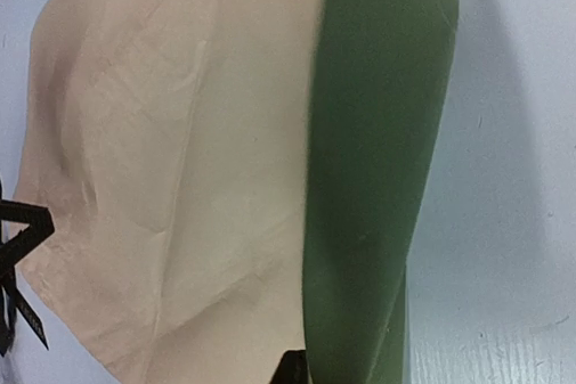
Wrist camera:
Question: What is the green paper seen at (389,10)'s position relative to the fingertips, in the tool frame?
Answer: right by 3.5 centimetres; up by 7.7 centimetres; forward by 13.3 centimetres

